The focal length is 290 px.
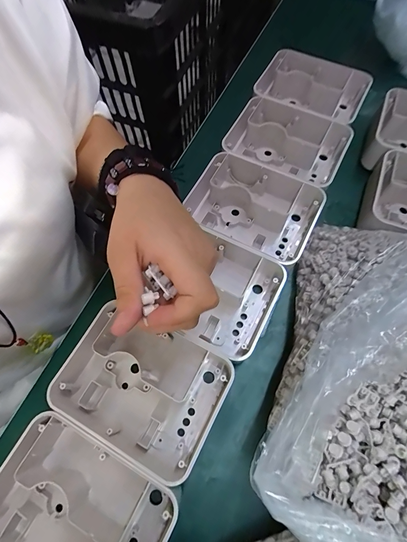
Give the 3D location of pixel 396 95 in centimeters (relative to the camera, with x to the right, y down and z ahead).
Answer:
(23.5, -21.4, 35.6)

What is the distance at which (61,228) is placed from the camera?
0.750 ft

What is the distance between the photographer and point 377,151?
12.48 inches

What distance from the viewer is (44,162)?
0.203 m

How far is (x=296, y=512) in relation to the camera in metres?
0.160

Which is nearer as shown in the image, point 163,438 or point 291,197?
point 163,438

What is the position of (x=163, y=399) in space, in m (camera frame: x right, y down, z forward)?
(-0.036, 0.116, 0.262)

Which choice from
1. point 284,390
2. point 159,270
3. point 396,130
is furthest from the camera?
point 396,130

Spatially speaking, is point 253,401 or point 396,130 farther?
point 396,130

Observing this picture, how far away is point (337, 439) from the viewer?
18.4 centimetres

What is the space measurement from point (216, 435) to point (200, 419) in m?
0.020

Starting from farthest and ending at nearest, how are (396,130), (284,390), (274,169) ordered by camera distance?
(396,130)
(274,169)
(284,390)

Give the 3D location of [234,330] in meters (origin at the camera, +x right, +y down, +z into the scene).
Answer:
(0.030, 0.058, 0.283)

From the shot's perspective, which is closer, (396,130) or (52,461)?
(52,461)

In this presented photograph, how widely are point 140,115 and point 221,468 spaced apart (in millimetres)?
479

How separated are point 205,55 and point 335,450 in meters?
0.563

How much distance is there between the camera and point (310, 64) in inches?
14.31

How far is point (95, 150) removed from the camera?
27.4 cm

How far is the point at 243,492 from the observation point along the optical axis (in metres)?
0.235

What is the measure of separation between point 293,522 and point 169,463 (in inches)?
4.41

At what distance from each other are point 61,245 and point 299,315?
0.680 ft

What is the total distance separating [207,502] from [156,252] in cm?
21.4

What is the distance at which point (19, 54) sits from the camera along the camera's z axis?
18.1 cm
